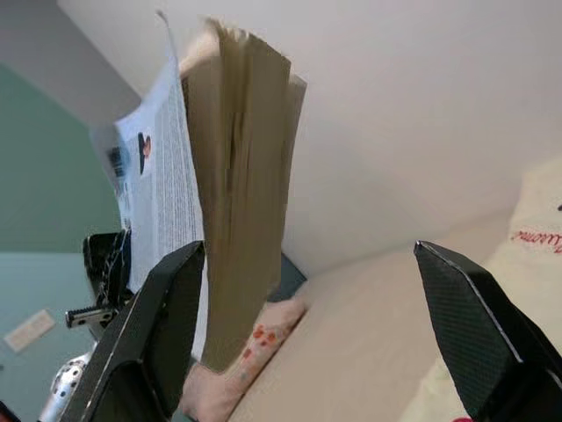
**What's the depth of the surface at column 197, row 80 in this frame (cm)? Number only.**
15.0

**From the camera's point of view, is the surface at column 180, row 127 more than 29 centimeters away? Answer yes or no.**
No.

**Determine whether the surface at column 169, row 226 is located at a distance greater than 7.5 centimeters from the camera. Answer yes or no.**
Yes.

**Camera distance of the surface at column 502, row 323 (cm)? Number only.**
7.1

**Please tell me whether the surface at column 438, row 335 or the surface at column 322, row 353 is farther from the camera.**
surface at column 322, row 353

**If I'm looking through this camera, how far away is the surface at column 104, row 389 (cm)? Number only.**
5.9

